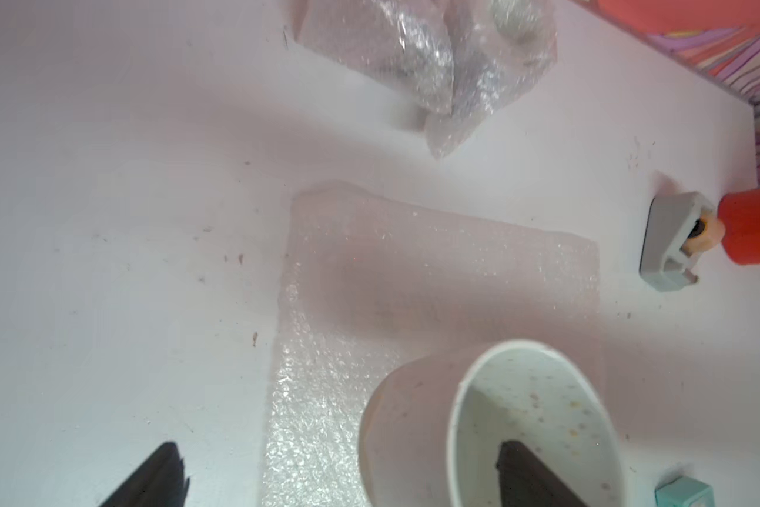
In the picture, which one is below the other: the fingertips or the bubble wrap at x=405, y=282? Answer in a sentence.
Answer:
In the picture, the fingertips are below the bubble wrap at x=405, y=282.
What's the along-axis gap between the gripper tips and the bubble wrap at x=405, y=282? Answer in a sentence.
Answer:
It's 26.1 centimetres.
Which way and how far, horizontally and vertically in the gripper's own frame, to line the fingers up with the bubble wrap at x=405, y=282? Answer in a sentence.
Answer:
Move 6.6 centimetres to the right and 11.5 centimetres down.
